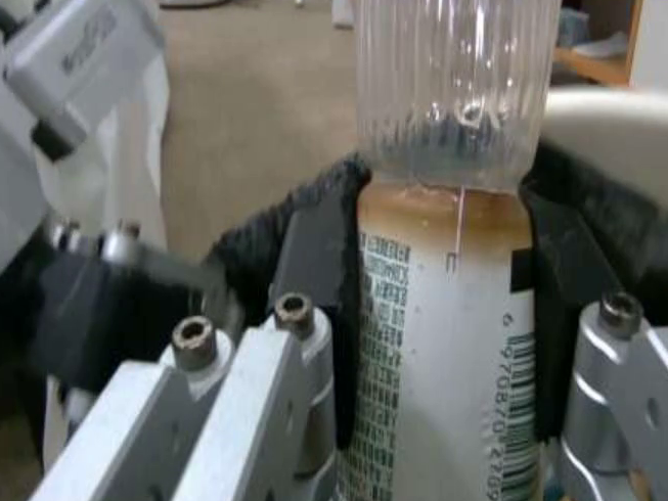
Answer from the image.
the spot at (x=239, y=165) range from camera ... 1.30 m
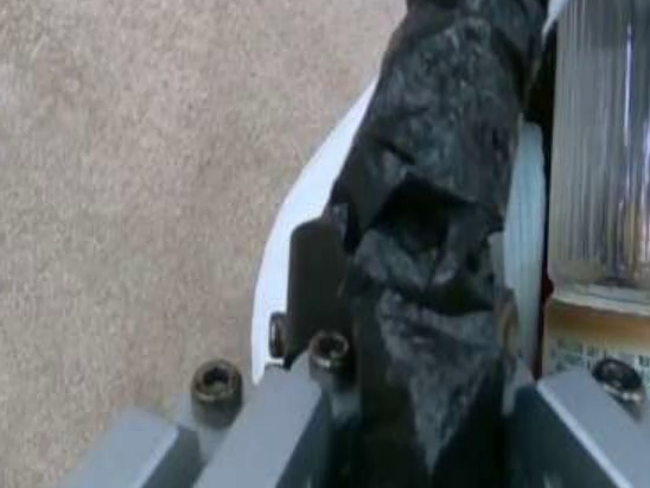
the spot at (x=574, y=318) range from camera ... 0.15 m
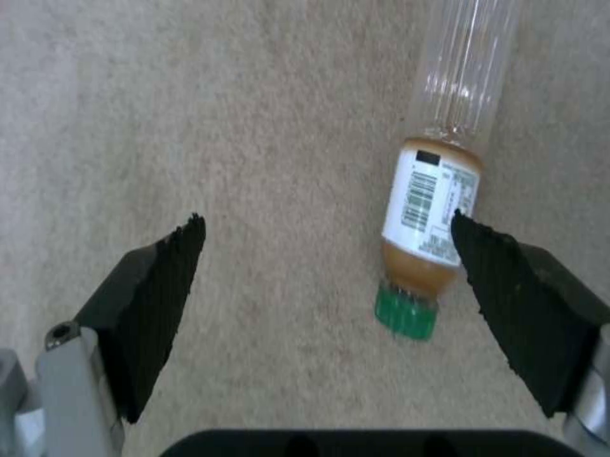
the bottle at (x=431, y=209) range from camera ... 0.18 m
